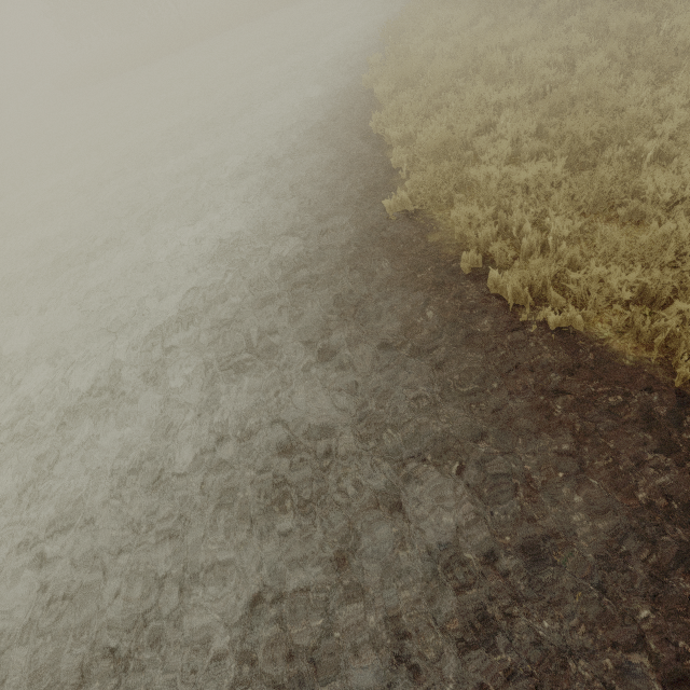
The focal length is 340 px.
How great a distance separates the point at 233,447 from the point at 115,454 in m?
1.85

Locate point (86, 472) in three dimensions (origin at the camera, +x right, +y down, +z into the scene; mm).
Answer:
(-3505, 1734, 4684)

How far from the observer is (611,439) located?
3086 millimetres

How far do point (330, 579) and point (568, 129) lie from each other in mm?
6476

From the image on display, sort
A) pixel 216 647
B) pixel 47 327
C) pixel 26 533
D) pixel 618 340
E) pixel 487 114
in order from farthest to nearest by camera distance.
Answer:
1. pixel 47 327
2. pixel 487 114
3. pixel 26 533
4. pixel 618 340
5. pixel 216 647

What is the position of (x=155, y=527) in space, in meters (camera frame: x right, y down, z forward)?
(-2.15, 2.07, 3.91)

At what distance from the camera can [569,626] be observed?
250 centimetres

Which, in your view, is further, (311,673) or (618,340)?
(618,340)

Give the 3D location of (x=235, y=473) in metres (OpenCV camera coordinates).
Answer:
(-1.27, 1.50, 4.01)

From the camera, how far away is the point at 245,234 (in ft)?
23.5

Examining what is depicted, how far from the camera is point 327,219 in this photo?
21.5 ft

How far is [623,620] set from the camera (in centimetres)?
244

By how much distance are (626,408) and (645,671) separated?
192cm

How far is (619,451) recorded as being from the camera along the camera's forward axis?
9.90 feet

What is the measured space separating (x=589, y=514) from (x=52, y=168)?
2294 centimetres

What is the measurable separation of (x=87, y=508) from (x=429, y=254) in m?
5.69

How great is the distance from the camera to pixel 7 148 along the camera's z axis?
23109 millimetres

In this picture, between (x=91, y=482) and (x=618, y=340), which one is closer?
(x=618, y=340)

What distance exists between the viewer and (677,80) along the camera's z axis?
17.4 ft

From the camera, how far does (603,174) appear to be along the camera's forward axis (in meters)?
4.29

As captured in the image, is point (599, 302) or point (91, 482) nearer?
point (599, 302)

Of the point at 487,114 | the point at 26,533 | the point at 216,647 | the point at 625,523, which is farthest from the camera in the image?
the point at 487,114

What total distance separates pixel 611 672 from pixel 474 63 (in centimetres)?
1022
